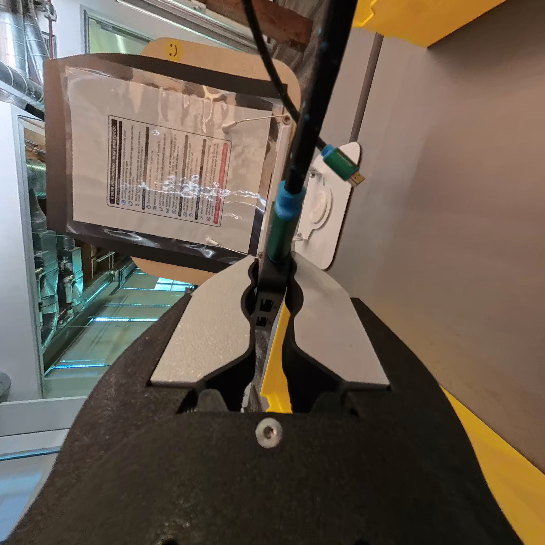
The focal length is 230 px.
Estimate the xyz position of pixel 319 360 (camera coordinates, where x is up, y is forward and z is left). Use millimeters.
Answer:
(-27, 69, -14)

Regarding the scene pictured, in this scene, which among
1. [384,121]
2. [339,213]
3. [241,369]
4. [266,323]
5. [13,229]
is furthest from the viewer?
[13,229]

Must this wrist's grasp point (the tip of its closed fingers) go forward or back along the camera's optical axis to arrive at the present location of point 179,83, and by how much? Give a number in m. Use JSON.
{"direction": "forward", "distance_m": 0.174}

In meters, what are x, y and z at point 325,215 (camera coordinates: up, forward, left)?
(0.110, 0.439, -0.102)

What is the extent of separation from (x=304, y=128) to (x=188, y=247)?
0.34m

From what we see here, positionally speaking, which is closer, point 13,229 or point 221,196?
point 221,196

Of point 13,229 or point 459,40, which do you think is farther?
point 13,229

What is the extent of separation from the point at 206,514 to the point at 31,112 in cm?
386.5

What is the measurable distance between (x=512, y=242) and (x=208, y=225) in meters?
0.35

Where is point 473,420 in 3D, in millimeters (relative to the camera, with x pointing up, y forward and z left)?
(-123, 190, -167)

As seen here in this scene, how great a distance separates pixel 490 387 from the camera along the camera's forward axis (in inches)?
7.57

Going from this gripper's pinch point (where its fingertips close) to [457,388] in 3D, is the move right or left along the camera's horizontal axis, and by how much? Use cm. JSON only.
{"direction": "right", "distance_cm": 17.5}

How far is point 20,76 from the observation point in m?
2.02

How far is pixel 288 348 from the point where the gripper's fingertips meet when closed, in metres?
0.08

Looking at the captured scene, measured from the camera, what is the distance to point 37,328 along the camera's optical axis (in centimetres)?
240.5

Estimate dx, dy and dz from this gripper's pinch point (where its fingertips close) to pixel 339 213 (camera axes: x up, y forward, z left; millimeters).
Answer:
(97, 263, -121)

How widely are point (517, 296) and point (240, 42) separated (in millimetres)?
5134

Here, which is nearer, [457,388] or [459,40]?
[457,388]

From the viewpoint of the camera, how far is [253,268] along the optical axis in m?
0.12

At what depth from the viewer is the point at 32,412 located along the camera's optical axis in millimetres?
2458

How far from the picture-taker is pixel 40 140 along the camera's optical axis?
8.911 feet

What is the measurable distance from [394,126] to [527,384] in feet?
1.05

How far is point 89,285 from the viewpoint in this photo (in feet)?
14.94

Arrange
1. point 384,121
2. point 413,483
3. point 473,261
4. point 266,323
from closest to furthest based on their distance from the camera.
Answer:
1. point 413,483
2. point 266,323
3. point 473,261
4. point 384,121

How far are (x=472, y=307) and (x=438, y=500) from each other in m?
0.23

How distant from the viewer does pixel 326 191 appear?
44.5cm

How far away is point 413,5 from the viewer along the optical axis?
0.719 feet
